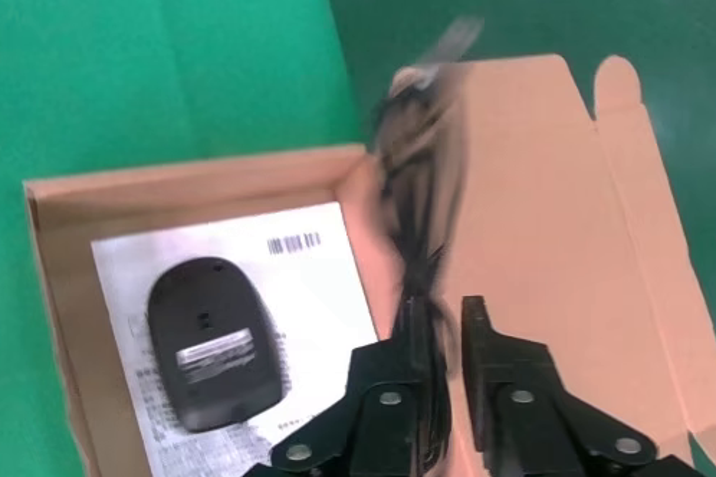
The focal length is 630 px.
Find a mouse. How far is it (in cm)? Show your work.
Position in the image: (207, 315)
Edge pixels: (192, 261), (236, 423)
Apparent size = √((236 - 192)² + (423 - 261)²) = 168 px
Real size ≈ 9.1 cm
Depth = focal length · real size / apparent size = 630 · 9.1 / 168 = 34.1 cm
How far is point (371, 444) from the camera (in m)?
0.10
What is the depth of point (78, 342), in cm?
30.9
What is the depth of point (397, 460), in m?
0.10
